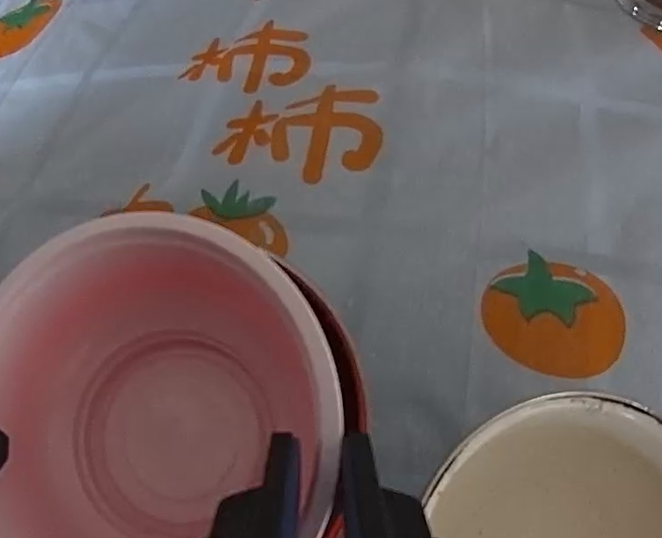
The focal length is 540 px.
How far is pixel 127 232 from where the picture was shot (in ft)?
0.48

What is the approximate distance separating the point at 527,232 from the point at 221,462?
0.16 meters

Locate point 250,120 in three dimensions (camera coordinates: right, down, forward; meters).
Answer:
(-0.043, -0.081, 0.282)

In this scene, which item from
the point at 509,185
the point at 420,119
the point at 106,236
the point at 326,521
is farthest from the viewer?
the point at 420,119

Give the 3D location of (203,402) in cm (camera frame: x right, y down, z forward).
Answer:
(-4.2, 4.4, 17.1)

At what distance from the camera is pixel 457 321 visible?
21.5cm

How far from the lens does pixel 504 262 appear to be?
225 millimetres

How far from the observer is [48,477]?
146 mm

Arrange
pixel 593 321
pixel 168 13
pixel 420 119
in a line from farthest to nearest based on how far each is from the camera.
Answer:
pixel 168 13 → pixel 420 119 → pixel 593 321

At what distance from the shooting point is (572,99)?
26.6cm

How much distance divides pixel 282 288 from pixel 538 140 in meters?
0.18

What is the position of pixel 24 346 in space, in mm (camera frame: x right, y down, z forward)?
(-95, 23, 146)

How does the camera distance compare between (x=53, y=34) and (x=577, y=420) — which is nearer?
(x=577, y=420)

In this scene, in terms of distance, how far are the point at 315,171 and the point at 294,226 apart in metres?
0.03

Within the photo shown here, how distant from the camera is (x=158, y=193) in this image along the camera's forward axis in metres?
0.27

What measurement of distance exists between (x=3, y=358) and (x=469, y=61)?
27.2 centimetres

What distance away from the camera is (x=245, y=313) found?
0.16m

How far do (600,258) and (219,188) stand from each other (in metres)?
0.18

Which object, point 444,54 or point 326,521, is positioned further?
point 444,54

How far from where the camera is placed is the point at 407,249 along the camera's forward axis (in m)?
0.23

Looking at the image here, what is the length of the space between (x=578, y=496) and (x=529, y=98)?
204 mm

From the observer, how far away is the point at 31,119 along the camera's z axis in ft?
1.04

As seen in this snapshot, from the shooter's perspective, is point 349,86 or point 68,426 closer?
point 68,426
